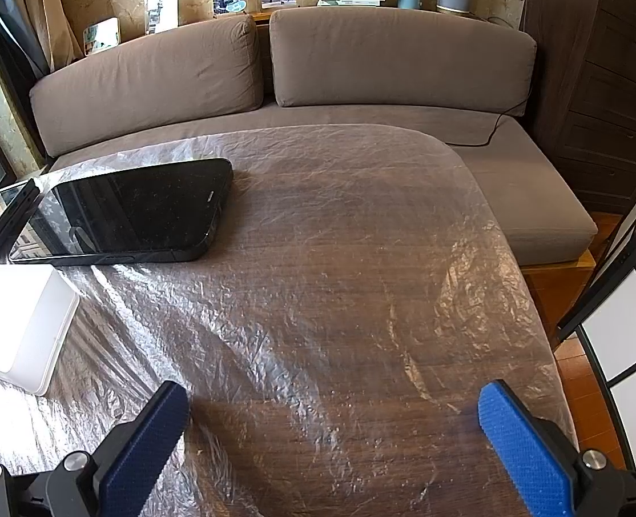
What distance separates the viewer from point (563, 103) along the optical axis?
2.974 feet

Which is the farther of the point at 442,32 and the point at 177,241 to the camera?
the point at 442,32

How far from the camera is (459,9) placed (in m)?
0.977

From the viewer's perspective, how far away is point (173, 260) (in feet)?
0.562

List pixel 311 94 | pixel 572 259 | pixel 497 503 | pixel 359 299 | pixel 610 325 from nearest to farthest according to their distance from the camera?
pixel 497 503 → pixel 359 299 → pixel 610 325 → pixel 572 259 → pixel 311 94

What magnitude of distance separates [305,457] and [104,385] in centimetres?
9.7

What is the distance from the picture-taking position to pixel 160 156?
0.241m

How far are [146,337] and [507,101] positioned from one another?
1.313 metres

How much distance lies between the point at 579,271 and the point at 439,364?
1036 millimetres

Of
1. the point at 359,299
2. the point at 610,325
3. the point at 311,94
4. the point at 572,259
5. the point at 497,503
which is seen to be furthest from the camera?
the point at 311,94

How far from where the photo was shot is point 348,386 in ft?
0.422

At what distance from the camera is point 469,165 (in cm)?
89.4

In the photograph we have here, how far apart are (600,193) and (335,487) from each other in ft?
5.189

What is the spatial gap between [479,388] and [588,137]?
1332mm

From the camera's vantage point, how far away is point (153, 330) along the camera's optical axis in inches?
5.83

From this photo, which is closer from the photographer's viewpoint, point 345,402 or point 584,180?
point 345,402

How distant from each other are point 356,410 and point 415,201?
12.4 centimetres

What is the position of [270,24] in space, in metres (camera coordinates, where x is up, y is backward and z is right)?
(0.739, -0.923, -0.157)

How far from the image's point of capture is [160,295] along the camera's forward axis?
0.160m

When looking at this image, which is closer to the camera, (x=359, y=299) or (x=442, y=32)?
(x=359, y=299)

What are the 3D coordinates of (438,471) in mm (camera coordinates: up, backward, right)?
(-76, -104, 43)

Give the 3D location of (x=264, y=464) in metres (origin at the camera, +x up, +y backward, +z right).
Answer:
(-0.072, -0.108, -0.020)

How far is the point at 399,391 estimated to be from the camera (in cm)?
12.6
